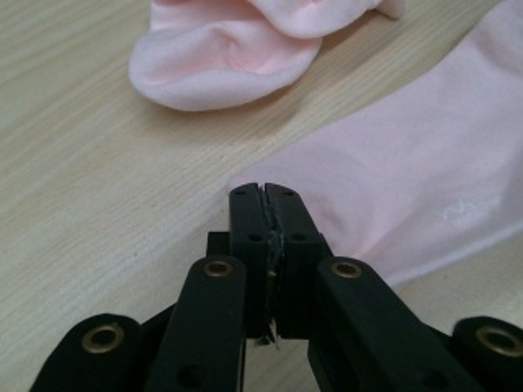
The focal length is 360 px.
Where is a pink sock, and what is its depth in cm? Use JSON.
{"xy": [438, 170], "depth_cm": 10.8}
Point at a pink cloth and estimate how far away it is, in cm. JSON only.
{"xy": [214, 59], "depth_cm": 14.5}
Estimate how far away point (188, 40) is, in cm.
14.1
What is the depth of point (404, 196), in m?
0.105
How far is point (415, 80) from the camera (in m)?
0.146
